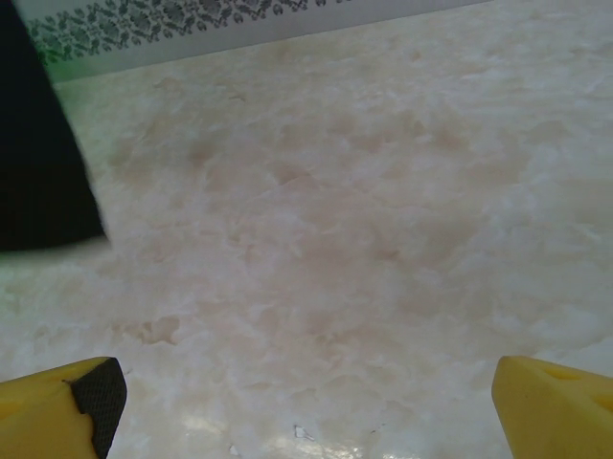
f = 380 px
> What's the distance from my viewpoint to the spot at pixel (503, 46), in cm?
40 centimeters
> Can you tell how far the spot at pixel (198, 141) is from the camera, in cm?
47 centimeters
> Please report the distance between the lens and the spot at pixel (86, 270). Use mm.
412 millimeters
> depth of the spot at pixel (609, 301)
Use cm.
25 centimeters
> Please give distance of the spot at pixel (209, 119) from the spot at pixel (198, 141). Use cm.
4 centimeters
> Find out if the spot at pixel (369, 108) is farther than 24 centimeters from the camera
Yes
